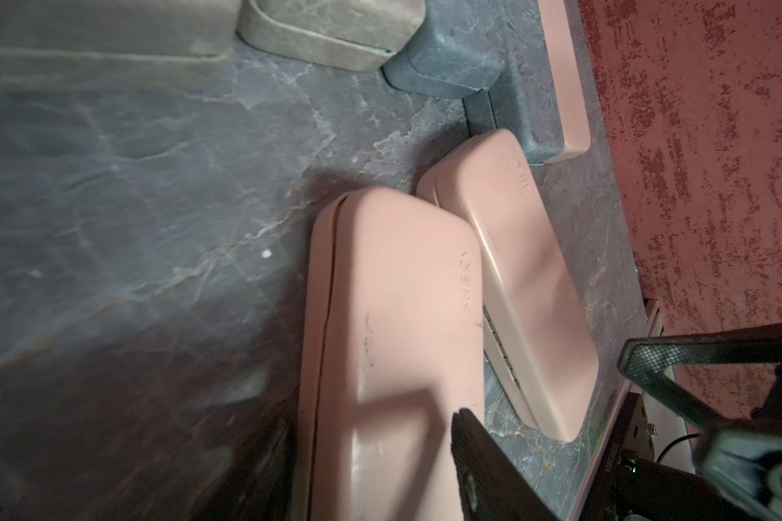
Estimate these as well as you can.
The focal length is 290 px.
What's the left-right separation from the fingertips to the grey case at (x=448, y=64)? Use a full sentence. Measured left/right from the fingertips, the grey case at (x=448, y=64) sits 1.4 inches right.
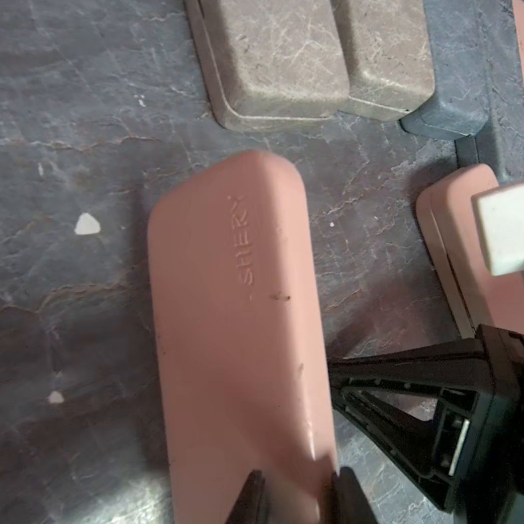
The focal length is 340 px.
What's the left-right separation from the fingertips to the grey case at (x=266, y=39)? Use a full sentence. Measured left/right from the fingertips, the grey case at (x=266, y=39) sits 0.6 inches left.
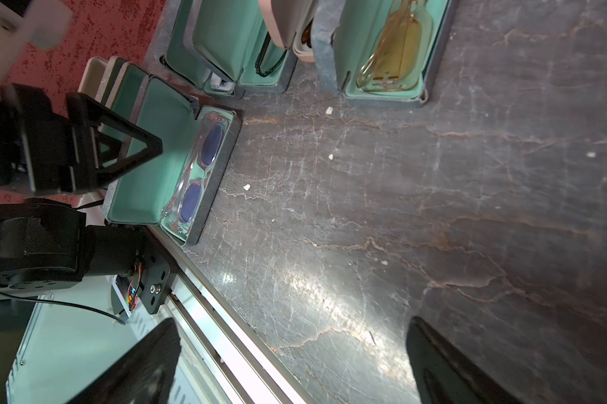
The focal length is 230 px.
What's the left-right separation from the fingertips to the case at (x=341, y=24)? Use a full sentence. Measured left/right from the fingertips, the case at (x=341, y=24) sits 1.2 inches right.
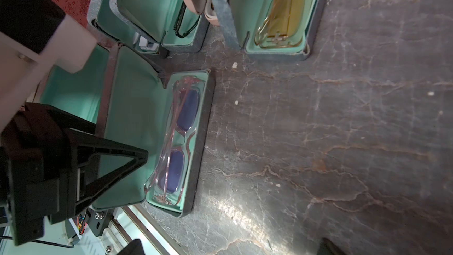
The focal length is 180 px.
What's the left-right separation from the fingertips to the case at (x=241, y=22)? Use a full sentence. Measured left/right from the fingertips, the case at (x=241, y=22) sits 0.4 inches right.
